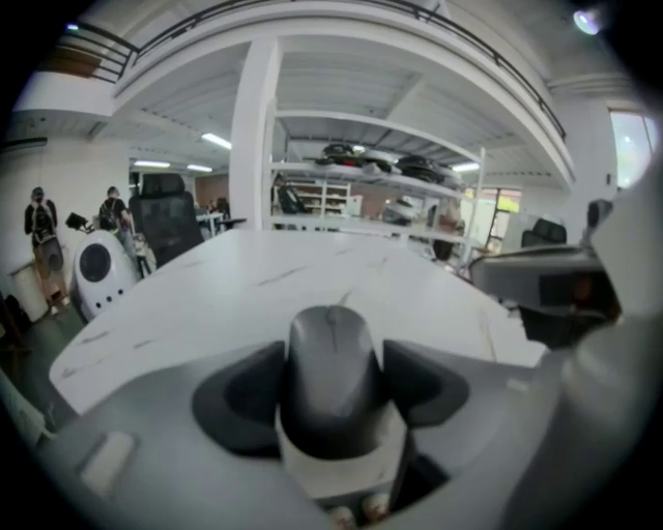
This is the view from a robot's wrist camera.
(1) Which one is more in the foreground, the spot at pixel (330, 236) or the spot at pixel (349, 257)?
Solution: spot at pixel (349, 257)
(2) Kindly provide the distance between the spot at pixel (423, 150) and the grey computer mouse at (328, 378). Measure in cm. Just the number. It may not be in the frame, in which case answer n/a.
Solution: 195.5
(3) Depth estimate for the spot at pixel (278, 241), please. Measure in cm. Just the number.
Solution: 46.6
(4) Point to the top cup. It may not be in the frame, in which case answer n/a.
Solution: n/a
